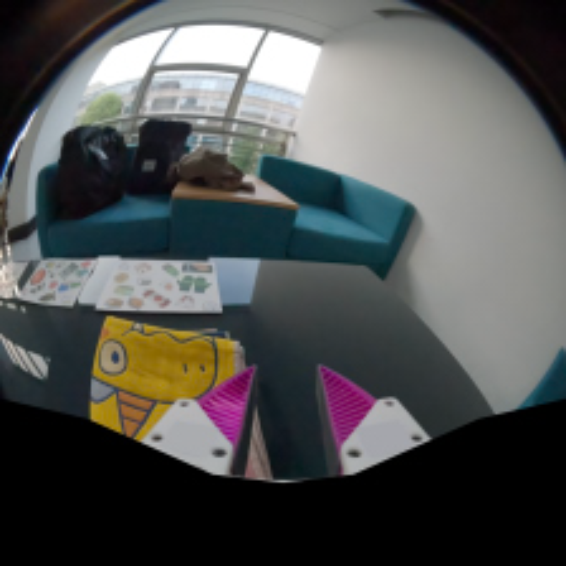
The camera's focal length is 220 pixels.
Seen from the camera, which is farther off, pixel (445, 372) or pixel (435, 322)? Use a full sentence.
Of pixel (445, 372) and pixel (435, 322), the camera is farther from pixel (435, 322).
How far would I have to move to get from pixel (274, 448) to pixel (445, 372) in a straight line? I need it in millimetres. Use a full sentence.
A string stretched from pixel (274, 448) to pixel (445, 372) would measure 356 mm.
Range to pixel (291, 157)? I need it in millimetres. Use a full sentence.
Pixel (291, 157) lies at roughly 2377 mm from the camera.
